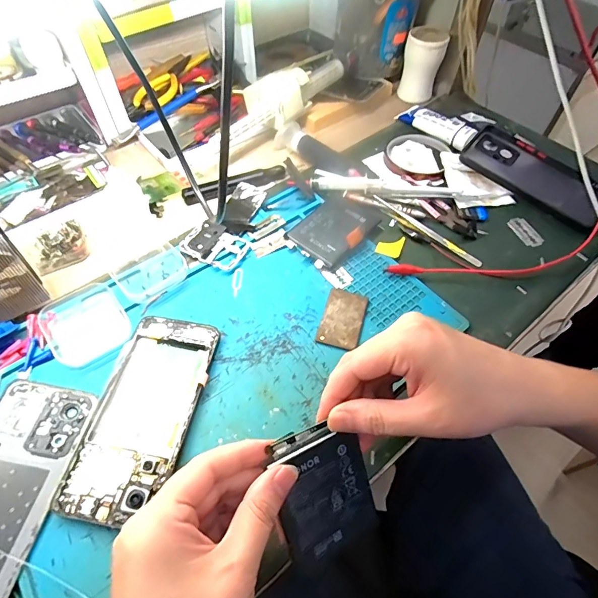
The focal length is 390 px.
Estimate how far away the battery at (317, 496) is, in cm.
24.8
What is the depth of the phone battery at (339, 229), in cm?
42.5
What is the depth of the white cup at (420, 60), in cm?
56.0
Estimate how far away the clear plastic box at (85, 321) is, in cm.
34.3
